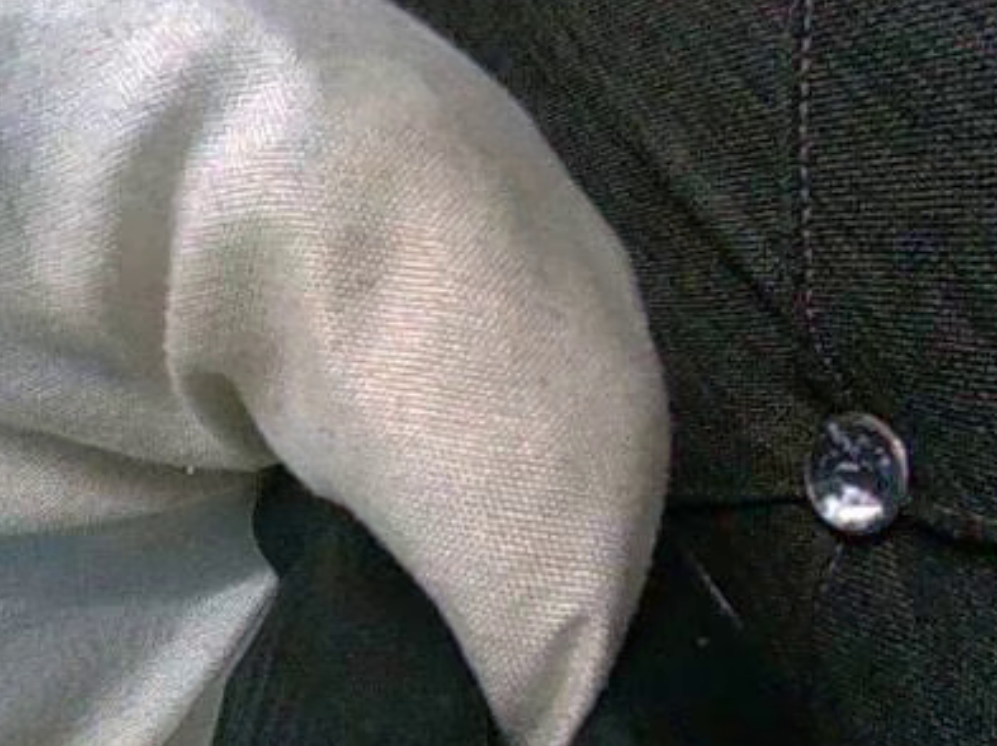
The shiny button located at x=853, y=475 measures 1.2 cm across.
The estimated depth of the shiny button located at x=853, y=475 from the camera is 11.5 cm.
